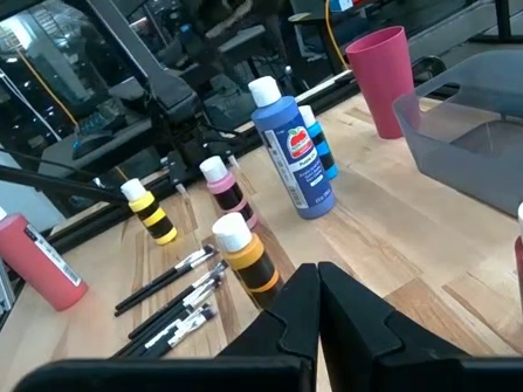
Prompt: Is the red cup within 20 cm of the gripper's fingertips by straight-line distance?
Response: no

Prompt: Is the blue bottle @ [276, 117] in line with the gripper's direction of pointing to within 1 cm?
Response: no

